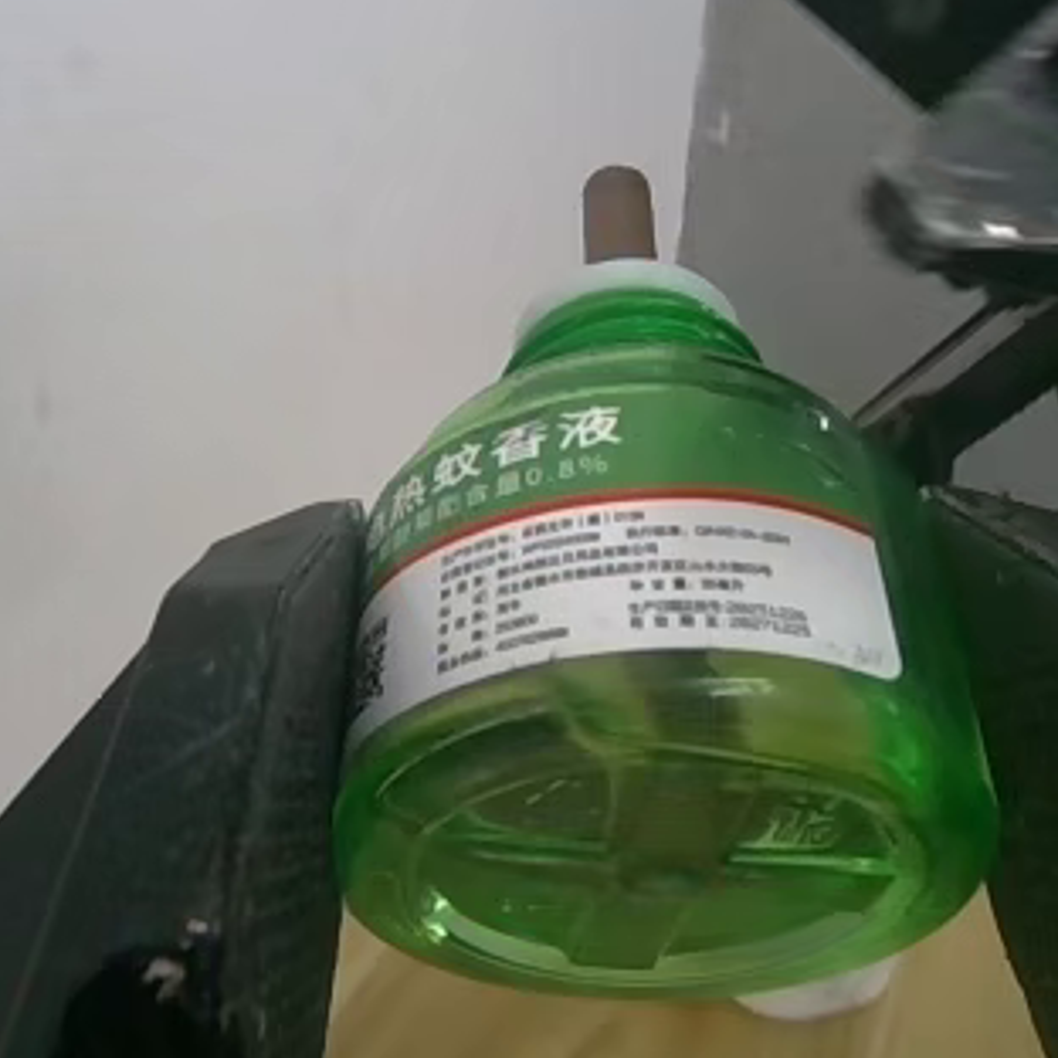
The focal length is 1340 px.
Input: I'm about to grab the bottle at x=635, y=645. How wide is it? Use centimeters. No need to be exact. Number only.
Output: 4
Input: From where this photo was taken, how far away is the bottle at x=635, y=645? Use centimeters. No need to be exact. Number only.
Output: 7
